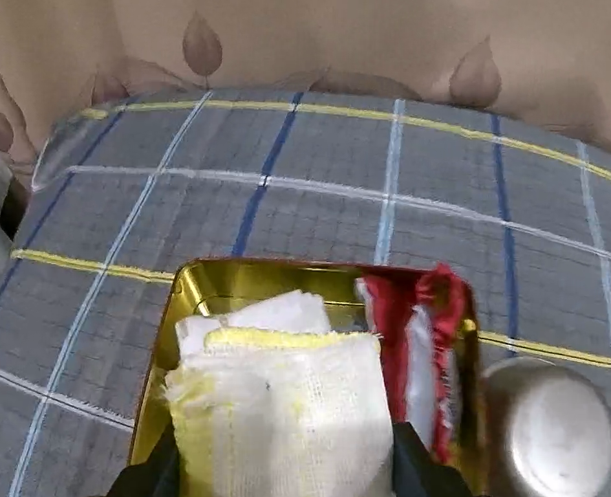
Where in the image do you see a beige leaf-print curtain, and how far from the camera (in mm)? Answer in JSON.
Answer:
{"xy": [296, 4], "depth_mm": 334}

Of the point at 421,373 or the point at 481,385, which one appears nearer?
the point at 421,373

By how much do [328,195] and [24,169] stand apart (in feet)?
1.34

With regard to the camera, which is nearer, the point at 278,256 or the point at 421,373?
the point at 421,373

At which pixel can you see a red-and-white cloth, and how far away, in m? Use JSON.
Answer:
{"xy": [425, 354], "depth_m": 0.169}

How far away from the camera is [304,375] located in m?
0.11

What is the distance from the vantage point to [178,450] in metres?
0.10

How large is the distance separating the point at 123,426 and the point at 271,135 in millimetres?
284

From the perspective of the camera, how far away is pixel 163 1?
34.6cm

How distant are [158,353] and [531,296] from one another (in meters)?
0.26

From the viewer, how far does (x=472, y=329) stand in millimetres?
203

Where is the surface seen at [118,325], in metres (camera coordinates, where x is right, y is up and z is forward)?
(-0.135, -0.052, 0.259)

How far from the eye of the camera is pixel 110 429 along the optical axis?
0.21 m

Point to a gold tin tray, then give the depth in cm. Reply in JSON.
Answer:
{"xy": [183, 296], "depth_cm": 22.8}

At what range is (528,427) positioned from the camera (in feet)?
0.57

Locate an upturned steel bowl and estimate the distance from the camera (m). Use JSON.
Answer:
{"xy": [551, 444], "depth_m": 0.166}

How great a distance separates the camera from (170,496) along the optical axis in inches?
3.20

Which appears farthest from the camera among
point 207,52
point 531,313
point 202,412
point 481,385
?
point 207,52

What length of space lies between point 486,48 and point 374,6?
0.12 meters

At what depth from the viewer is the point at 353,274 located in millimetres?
227

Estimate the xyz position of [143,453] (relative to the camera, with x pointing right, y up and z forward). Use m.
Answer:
(-0.084, -0.103, 0.171)
